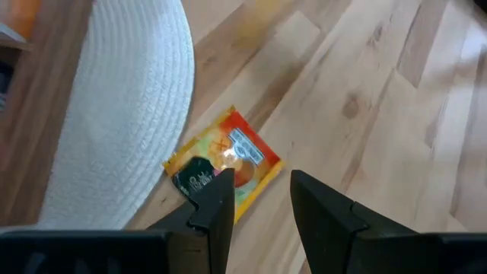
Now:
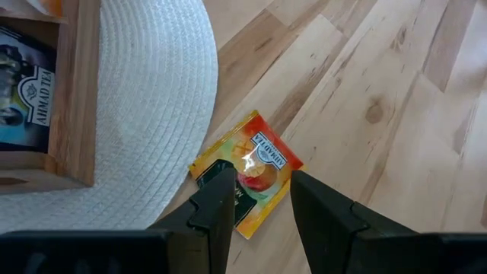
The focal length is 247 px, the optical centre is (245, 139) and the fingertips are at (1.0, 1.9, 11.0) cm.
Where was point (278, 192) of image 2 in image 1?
[255, 188]
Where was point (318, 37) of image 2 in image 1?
[296, 33]
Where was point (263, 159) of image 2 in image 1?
[240, 155]
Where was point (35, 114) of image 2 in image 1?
out of view
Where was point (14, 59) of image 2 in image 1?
out of view
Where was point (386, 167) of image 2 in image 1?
[362, 160]
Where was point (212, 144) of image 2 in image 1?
[188, 142]
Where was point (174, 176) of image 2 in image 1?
[148, 174]
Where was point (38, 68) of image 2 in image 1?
out of view
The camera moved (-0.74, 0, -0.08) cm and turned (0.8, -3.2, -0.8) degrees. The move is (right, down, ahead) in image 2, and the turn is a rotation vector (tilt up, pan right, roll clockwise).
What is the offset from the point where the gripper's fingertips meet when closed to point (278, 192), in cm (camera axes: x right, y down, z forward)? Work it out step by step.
Same point in image 1: (255, 188)
Lens distortion: small
Without the rotation = (255, 188) rotated by (-0.8, 3.2, 0.8) degrees = (268, 192)
Disparity in x = 268 - 278 = -10 px
Pixels from centre = 268 - 245 = 23 px
Depth = (focal length * move right - pixels from centre * move ahead) / disparity = (247 * (-0.74) - 23 * (-0.08)) / (-10) = (-182.78 - (-1.84)) / (-10) = -180.94 / (-10) = 18.1 cm
Right of the camera = (x - centre x) * depth / focal length = (278 - 245) * 18.1 / 247 = 2.4 cm
Down from the camera = (y - centre y) * depth / focal length = (192 - 139) * 18.1 / 247 = 3.9 cm
Offset = (right, down, depth) - fingertips = (2.4, 3.9, 18.1) - (1.0, 1.9, 11.0) = (1.4, 2.0, 7.1) cm
Would the fingertips close on that exact spot? no
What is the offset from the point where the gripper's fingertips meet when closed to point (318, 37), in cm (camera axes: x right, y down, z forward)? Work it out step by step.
Same point in image 1: (296, 33)
Lens distortion: small
Without the rotation = (296, 33) rotated by (-0.8, 3.2, 0.8) degrees = (312, 36)
Disparity in x = 312 - 318 = -6 px, too small to triangulate
Depth by eye: about 26.0 cm
Right of the camera = (x - centre x) * depth / focal length = (318 - 245) * 26.0 / 247 = 7.7 cm
Down from the camera = (y - centre y) * depth / focal length = (37 - 139) * 26.0 / 247 = -10.7 cm
Offset = (right, down, depth) - fingertips = (7.7, -10.7, 26.0) - (1.0, 1.9, 11.0) = (6.7, -12.6, 15.0) cm
Would the fingertips close on that exact spot? no
